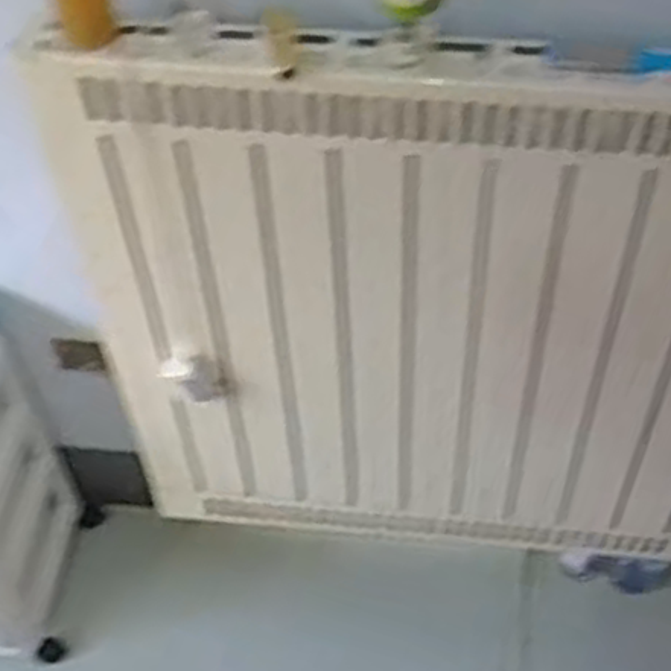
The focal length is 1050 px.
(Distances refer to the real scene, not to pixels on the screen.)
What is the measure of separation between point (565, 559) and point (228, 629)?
494 millimetres

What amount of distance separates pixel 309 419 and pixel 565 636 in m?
0.545

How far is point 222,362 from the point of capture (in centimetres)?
113.9

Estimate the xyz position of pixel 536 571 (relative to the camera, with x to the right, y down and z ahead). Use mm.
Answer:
(293, 343, 1519)

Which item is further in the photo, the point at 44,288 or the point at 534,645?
the point at 534,645

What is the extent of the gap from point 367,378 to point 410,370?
5.0cm

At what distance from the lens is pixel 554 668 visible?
146.1 centimetres

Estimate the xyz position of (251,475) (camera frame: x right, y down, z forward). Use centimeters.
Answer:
(-10.3, 17.4, 130.9)

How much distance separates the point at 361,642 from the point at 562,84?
0.931 m

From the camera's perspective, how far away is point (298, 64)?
2.700ft

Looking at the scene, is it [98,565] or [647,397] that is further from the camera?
[98,565]

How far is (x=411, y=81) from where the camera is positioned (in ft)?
2.723

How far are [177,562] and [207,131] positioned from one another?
0.840 meters

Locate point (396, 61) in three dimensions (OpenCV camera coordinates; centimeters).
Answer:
(4.8, -21.5, 82.4)

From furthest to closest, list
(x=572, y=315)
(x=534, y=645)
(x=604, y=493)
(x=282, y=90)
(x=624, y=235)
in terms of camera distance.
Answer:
(x=534, y=645)
(x=604, y=493)
(x=572, y=315)
(x=624, y=235)
(x=282, y=90)

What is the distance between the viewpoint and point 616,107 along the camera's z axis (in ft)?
2.705

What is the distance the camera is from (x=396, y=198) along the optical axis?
94.2 centimetres

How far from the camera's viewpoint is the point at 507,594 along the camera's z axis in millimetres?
1513

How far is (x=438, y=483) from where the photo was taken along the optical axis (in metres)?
1.293

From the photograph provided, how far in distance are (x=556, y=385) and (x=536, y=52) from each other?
438mm

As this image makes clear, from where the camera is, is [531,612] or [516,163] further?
[531,612]

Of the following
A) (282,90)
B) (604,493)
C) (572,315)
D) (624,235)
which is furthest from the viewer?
(604,493)

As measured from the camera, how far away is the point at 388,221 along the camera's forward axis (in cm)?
97.1
